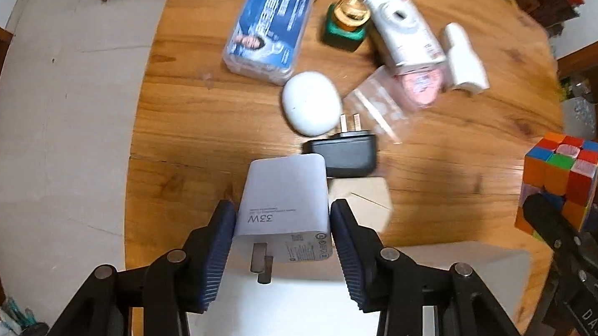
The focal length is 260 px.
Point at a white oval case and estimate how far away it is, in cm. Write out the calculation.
Pixel: (312, 101)
Opposite edges: (296, 74), (325, 134)
Size in the image = √((325 − 296)² + (134 − 74)²) = 67 px
Real size ≈ 5.8 cm
Distance from the camera = focal length × real size / size in the image = 260 × 5.8 / 67 = 22.5 cm
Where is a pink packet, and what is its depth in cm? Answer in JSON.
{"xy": [422, 85], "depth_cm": 22.1}
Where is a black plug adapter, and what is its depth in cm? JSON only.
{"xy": [342, 151], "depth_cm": 20.8}
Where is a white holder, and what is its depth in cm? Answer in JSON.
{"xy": [463, 56], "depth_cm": 22.6}
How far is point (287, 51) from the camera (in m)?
0.20
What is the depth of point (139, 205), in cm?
22.0
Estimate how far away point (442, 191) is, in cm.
23.2
